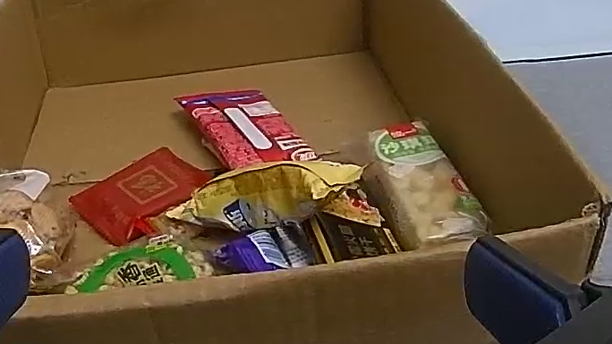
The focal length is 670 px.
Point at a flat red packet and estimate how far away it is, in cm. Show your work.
Pixel: (136, 191)
Edge pixels: (90, 227), (198, 167)
Span in pixels = sqrt((198 - 90)^2 + (227 - 167)^2) = 124 px
Actual span ≈ 7.8 cm
Depth = focal length * actual span / span in pixels = 670 * 7.8 / 124 = 42.1 cm
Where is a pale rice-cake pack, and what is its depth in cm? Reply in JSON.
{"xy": [418, 181], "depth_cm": 34.5}
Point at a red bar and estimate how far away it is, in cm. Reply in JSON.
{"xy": [244, 130], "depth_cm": 42.6}
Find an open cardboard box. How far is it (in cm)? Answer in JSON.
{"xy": [216, 331], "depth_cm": 20.6}
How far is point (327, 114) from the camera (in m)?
0.469
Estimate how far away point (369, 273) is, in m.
0.198
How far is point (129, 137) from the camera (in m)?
0.472
